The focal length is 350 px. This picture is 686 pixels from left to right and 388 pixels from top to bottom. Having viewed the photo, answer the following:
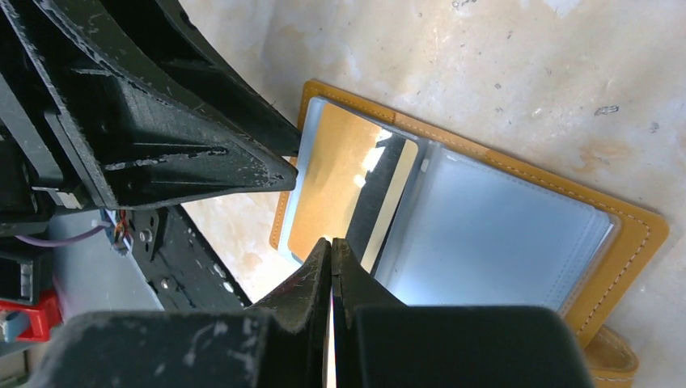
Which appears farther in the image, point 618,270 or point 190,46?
point 190,46

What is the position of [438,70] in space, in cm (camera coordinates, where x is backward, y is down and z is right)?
(-14.1, -5.1, 3.9)

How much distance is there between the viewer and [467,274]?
0.138m

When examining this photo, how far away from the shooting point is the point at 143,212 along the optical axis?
33.4 cm

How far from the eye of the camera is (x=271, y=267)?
0.781 ft

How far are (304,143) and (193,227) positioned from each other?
6.75 inches

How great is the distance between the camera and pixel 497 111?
13.0 cm

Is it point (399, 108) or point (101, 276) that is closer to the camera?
point (399, 108)

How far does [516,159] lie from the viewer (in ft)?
0.420

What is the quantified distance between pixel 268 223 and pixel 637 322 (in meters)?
0.188

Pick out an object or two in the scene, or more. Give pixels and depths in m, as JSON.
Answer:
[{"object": "gold credit card", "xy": [331, 177], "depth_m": 0.172}]

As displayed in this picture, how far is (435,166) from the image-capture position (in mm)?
142

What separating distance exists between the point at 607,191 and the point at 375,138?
0.086 meters

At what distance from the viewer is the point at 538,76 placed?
120mm

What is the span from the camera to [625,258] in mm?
111

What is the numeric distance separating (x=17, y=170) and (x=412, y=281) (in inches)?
13.18

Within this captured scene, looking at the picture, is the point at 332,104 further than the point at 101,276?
No

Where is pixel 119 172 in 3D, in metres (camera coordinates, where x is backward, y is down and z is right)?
(-0.149, -0.010, -0.097)
